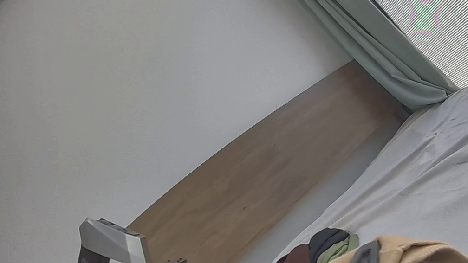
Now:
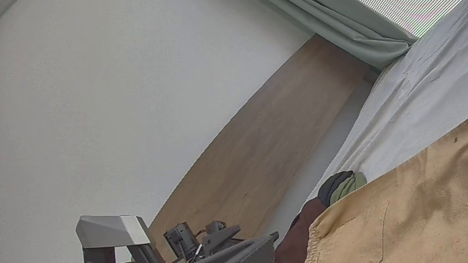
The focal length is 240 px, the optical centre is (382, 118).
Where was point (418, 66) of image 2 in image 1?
[449, 128]
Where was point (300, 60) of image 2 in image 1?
[333, 83]
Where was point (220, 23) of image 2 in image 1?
[263, 27]
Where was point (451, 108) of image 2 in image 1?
[465, 221]
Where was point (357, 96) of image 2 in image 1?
[382, 133]
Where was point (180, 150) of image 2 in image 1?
[193, 146]
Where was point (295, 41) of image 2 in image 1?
[334, 61]
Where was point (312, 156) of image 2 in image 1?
[320, 185]
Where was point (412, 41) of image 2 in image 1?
[450, 91]
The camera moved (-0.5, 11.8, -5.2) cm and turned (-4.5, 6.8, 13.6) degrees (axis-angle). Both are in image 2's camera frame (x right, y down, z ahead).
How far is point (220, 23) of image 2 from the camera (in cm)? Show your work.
Match in image 1: (263, 27)
Lens distortion: too large to triangulate
Estimated depth ≈ 113.0 cm
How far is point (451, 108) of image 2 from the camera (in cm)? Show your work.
Match in image 1: (465, 221)
Lens distortion: too large to triangulate
Estimated depth ≈ 42.0 cm
